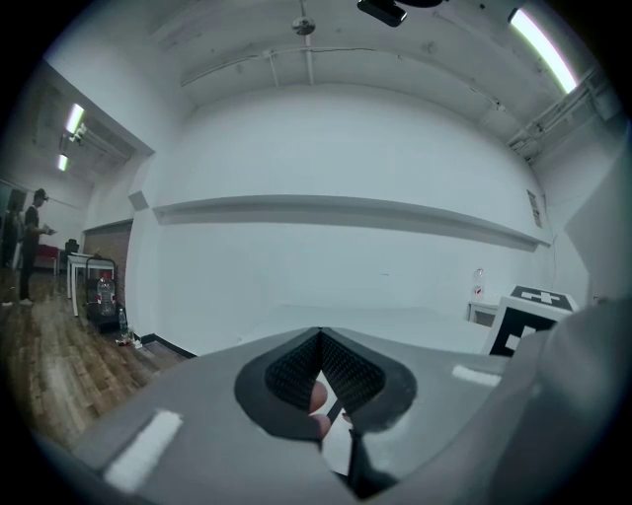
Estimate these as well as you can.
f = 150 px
What's the range from the camera to the point at x=279, y=228? (in centimeters) Don't use digits.
one hundred four centimetres
Report the point-to-point distance between the point at x=199, y=187 and the point at x=240, y=154. (in centimeters) Don't use digits.
forty-three centimetres
From this vantage point, how far off is the point at x=251, y=137? (in centimeters) Don't use digits.
one hundred centimetres
How far away from the viewer does the point at x=240, y=154 sit? (in centimeters) Don't use digits.
ninety-eight centimetres
I need to know if the point at x=308, y=298 is closer than 40 centimetres to the camera.
no
How far away from the viewer does the point at x=273, y=212 sit? (in centimeters) Don't use digits.
one hundred six centimetres
Estimate depth: the point at x=297, y=224. (in centimeters) Don't use digits.
one hundred four centimetres
